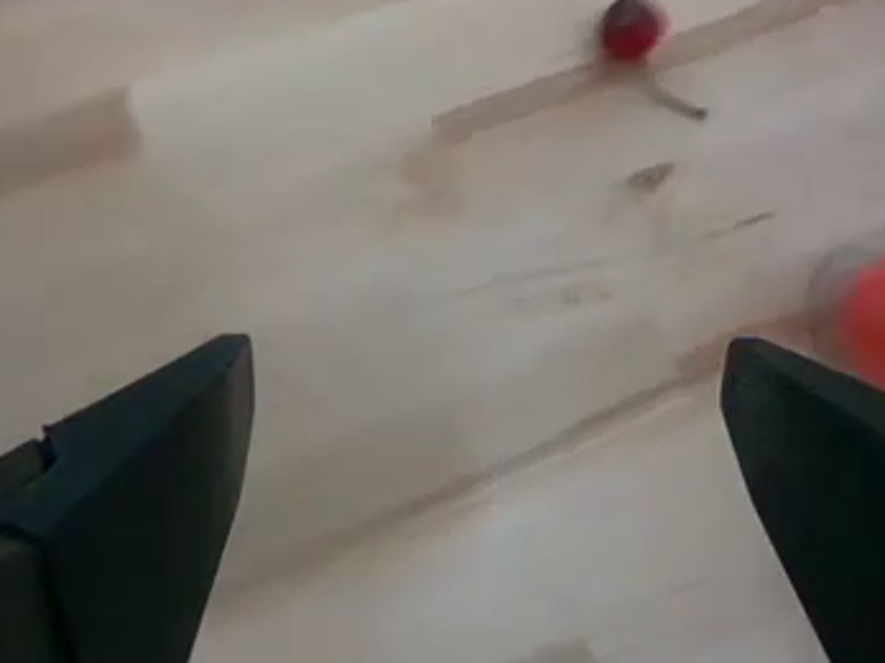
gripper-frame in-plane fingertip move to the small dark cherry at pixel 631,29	2.5 inches right, 0.9 inches up
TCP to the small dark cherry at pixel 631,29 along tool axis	7.8 inches
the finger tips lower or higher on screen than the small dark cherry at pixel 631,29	lower
